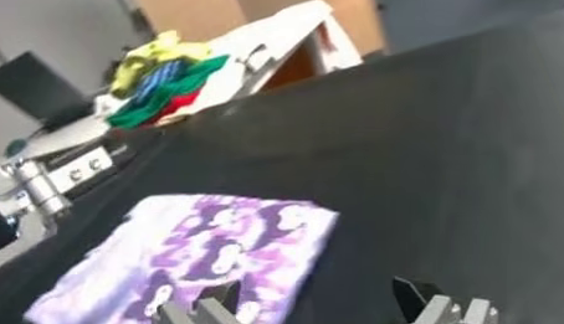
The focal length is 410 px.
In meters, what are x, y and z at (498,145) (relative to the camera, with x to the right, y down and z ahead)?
(0.173, -0.013, 0.319)

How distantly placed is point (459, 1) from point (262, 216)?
10.318 ft

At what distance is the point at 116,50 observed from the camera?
5.07 metres

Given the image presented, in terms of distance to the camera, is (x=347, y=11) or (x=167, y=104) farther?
(x=347, y=11)

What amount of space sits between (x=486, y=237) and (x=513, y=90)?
0.594 ft

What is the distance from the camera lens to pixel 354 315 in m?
0.26

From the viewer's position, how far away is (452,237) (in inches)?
10.55

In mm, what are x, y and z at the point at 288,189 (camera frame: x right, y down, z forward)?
(7, 29, 421)

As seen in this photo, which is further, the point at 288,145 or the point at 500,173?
the point at 288,145

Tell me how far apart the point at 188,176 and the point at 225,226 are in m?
0.23

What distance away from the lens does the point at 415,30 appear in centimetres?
291.0

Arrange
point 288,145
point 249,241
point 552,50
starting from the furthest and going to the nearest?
point 288,145, point 552,50, point 249,241

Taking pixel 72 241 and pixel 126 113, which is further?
pixel 126 113

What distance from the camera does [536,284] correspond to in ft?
0.70

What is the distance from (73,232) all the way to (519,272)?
59.9 centimetres

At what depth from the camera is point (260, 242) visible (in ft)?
1.09

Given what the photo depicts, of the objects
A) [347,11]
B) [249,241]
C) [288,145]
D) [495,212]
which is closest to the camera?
[495,212]

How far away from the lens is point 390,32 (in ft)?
10.23

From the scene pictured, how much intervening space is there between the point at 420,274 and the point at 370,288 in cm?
3.4

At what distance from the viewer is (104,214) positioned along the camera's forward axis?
616mm

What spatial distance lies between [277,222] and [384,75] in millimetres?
281

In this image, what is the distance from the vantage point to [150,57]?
890 millimetres

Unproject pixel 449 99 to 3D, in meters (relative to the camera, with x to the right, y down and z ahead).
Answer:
(0.168, -0.062, 0.409)
